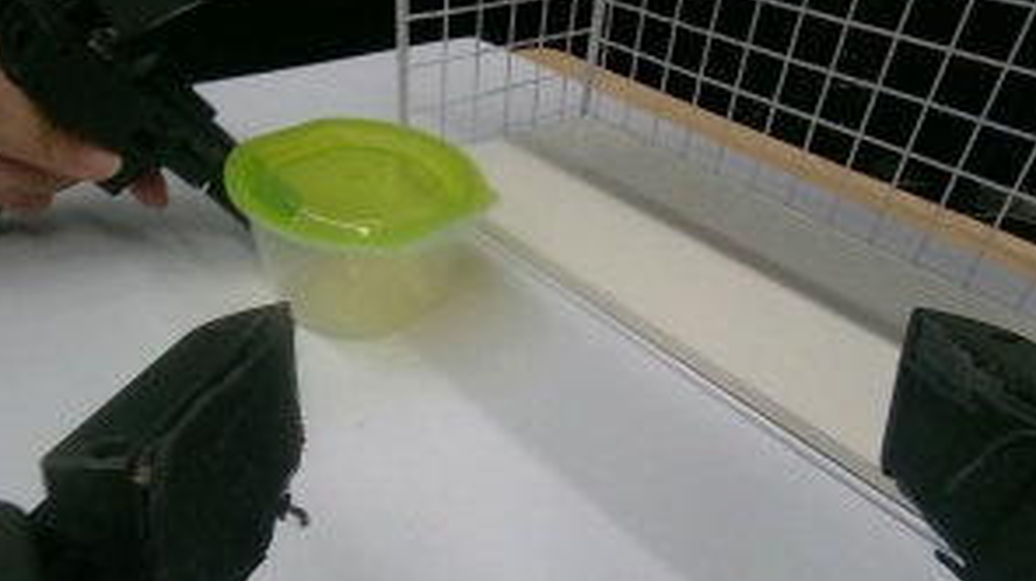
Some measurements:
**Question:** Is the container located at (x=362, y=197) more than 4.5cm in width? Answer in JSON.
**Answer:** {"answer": true}

